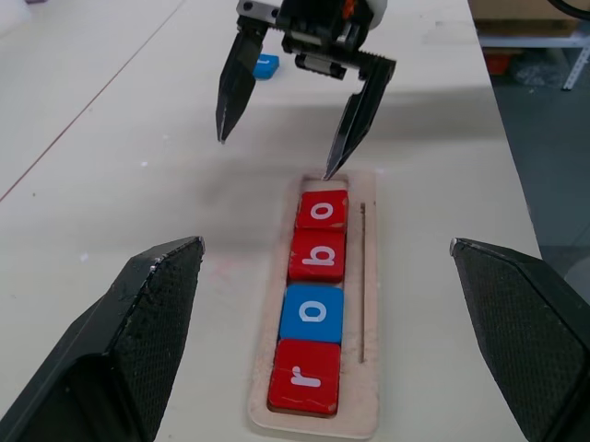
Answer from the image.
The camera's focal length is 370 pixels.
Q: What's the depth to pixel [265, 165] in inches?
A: about 10.8 in
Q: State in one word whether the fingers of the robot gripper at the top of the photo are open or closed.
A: Open
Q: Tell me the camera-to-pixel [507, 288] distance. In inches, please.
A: about 3.1 in
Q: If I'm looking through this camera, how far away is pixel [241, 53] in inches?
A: about 9.3 in
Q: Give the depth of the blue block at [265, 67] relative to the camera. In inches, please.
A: about 13.8 in
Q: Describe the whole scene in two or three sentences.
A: A pale wooden tray holding a row of red and blue blocks with white letters sits on a white tabletop. A second robot gripper with dark, pointed fingers hovers beyond the far end of the tray, with another blue piece on the table behind it. The dark fingers of the camera's own gripper frame the left and right of the view.
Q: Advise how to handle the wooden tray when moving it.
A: Grip it gently by its long sides and keep it level so that nothing slides out.
